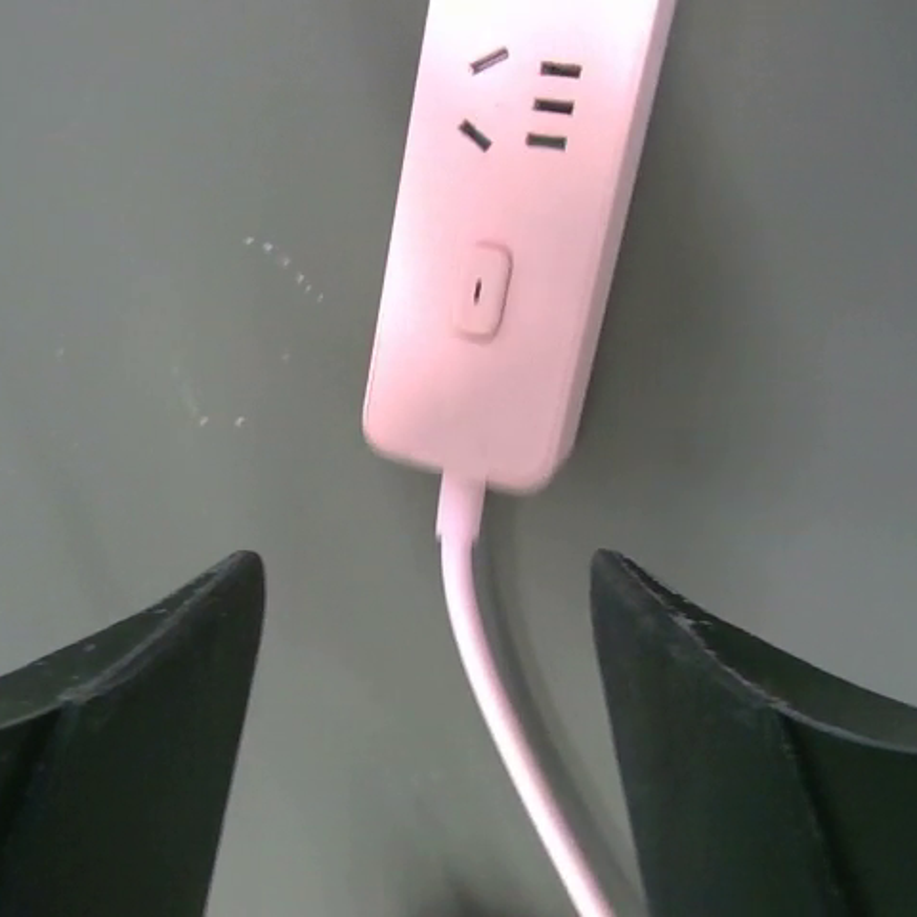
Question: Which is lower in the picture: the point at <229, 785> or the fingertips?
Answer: the point at <229, 785>

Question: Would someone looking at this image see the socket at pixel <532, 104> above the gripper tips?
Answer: yes

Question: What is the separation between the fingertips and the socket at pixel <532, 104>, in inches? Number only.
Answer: 3.5

